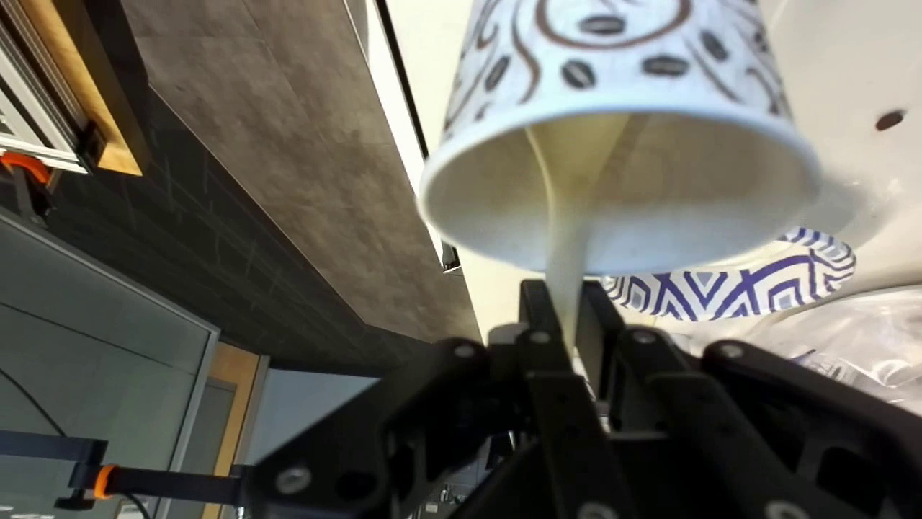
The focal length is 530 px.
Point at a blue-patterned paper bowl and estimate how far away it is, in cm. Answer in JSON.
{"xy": [724, 290], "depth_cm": 39.8}
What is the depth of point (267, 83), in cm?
163.5
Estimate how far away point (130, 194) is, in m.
2.480
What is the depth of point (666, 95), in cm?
9.6
